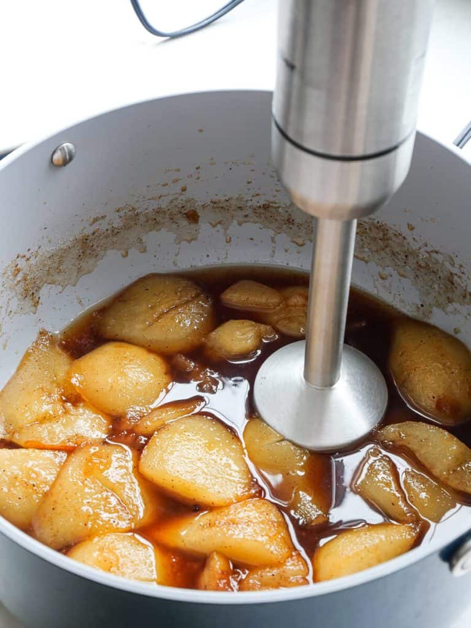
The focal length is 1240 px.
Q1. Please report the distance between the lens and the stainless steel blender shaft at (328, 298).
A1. roughly 24.5 inches

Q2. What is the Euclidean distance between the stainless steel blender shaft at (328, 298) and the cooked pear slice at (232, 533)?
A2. roughly 5.2 inches

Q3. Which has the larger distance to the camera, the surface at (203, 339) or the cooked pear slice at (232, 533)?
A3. the surface at (203, 339)

